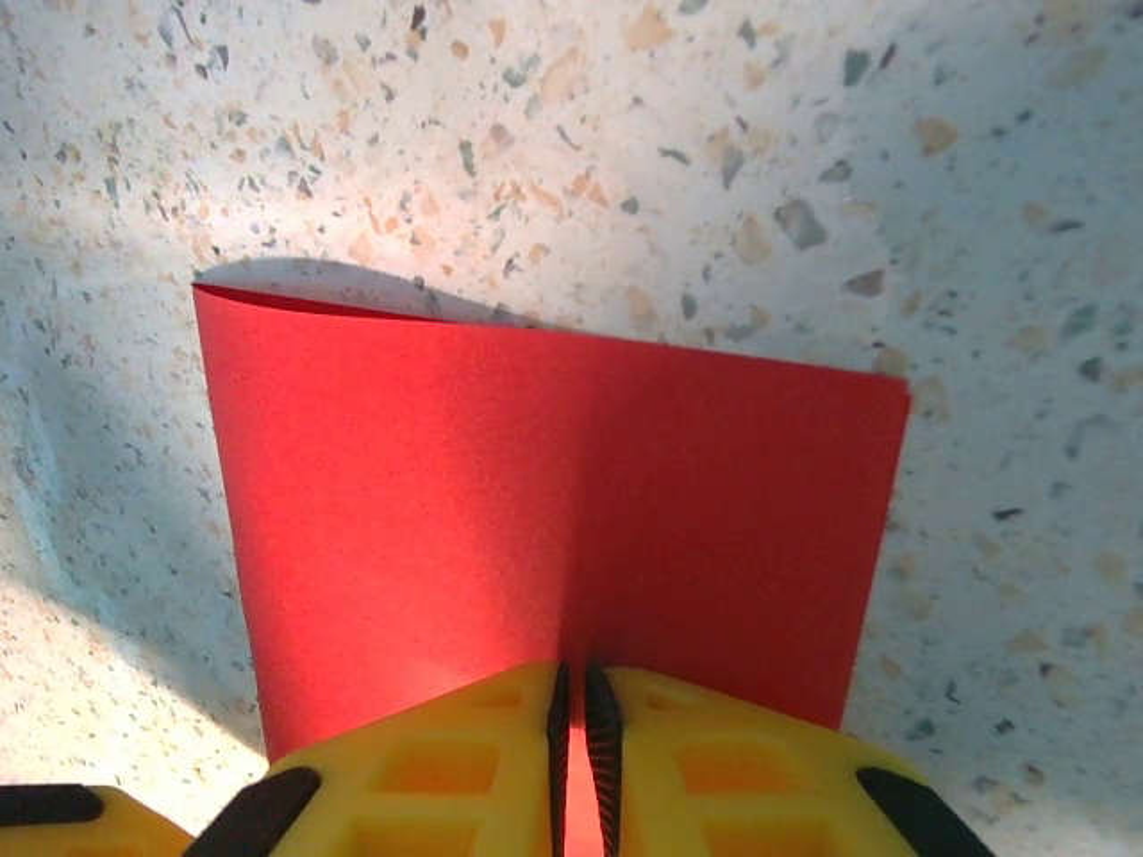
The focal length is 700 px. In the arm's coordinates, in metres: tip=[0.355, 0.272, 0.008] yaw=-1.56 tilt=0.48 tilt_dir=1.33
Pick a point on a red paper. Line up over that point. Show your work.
Red paper: at (467, 500)
Going straight down, the gripper lands at: (584, 695)
Gap right in the image ≈ -0.016 m
Gap up in the image ≈ 0.026 m
Image right, in the arm's axes = (cos(yaw), sin(yaw)) = (cos(-1.56), sin(-1.56)) = (0.011, -1.000)
Image up, in the arm's axes = (-sin(yaw), cos(yaw)) = (1.000, 0.011)
Move = gap right × image right + gap up × image up = -0.016 × (0.011, -1.000) + 0.026 × (1.000, 0.011) = (0.026, 0.016) m
New position = tip + move = (0.355, 0.272) + (0.026, 0.016) = (0.381, 0.288) m
Distance to move = √(0.026² + 0.016²) = 0.031 m
Lined up already (within 0.02 m)? 0.031 ≥ 0.02, so no
